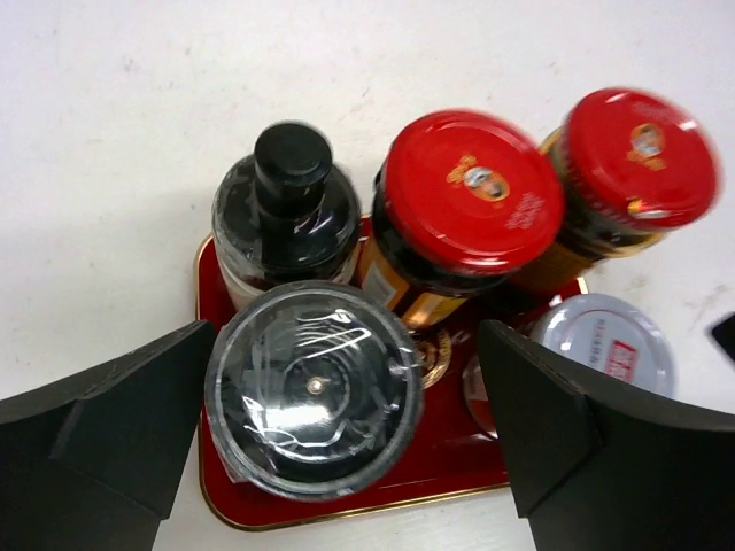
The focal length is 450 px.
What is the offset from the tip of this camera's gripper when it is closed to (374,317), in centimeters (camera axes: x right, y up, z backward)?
(0.9, 0.7, 2.2)

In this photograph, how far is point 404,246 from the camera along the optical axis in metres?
0.16

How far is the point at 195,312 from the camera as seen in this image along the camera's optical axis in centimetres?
26.0

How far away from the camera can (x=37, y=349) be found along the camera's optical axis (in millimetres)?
244

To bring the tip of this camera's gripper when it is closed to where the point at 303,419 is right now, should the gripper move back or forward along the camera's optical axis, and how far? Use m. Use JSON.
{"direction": "back", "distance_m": 0.034}

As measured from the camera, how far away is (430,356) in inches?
10.73

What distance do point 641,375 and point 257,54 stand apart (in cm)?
32.7

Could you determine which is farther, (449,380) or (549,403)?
(449,380)

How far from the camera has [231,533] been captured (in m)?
0.23

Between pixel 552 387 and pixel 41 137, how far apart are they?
33.7 cm

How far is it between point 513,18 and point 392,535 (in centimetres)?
42.2

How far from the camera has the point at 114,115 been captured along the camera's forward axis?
30.2cm

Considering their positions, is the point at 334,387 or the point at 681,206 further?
the point at 681,206

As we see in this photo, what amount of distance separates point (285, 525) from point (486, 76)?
0.35 meters

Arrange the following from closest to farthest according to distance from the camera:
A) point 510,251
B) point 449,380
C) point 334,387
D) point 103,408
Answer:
point 103,408
point 334,387
point 510,251
point 449,380

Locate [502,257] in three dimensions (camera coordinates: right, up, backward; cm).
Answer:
(4.8, 0.8, -15.1)

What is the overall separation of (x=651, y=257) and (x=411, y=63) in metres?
0.24

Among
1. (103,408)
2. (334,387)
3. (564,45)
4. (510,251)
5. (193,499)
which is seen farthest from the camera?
(564,45)

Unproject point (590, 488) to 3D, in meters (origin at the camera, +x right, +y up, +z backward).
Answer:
(0.040, -0.036, -0.077)

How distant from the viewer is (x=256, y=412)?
0.12 metres

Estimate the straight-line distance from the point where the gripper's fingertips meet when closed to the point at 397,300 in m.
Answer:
0.06

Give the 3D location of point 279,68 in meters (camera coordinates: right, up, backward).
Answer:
(-0.060, 0.162, -0.337)

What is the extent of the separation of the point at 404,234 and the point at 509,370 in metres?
0.06

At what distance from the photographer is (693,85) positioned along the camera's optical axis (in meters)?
0.40

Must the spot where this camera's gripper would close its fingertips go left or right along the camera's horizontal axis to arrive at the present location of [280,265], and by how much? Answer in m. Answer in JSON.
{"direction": "left", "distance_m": 0.024}

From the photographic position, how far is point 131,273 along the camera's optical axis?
10.50 inches

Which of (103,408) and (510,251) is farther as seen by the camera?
(510,251)
